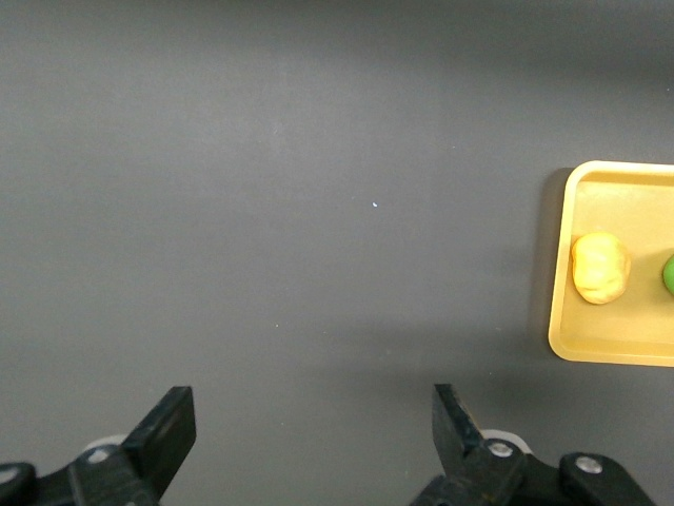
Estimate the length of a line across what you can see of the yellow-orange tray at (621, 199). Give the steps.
Real size ≈ 26.2 cm
Opposite edges: (610, 361), (621, 162)
Apparent size = √((621 - 610)² + (361 - 162)²) = 199 px
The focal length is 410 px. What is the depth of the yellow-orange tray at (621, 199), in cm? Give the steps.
Distance = focal length · real size / apparent size = 410 · 26.2 / 199 = 54.0 cm
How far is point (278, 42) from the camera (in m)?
0.532
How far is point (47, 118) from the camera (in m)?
0.546
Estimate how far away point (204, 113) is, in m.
0.542
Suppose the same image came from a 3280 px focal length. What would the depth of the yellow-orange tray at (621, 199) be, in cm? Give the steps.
Distance = focal length · real size / apparent size = 3280 · 26.2 / 199 = 431.8 cm
